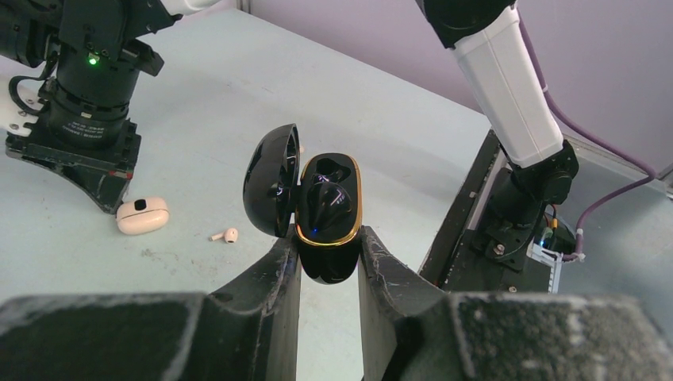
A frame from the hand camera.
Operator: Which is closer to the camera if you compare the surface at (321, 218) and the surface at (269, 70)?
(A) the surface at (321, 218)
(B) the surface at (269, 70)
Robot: A
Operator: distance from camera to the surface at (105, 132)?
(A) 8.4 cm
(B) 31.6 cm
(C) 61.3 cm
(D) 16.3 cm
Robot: B
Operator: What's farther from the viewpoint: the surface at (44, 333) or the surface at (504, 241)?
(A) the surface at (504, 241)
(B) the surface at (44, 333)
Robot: A
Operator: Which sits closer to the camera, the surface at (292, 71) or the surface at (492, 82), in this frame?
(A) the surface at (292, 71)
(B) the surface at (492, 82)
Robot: B
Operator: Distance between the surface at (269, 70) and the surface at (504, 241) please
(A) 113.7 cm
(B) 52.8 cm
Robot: B
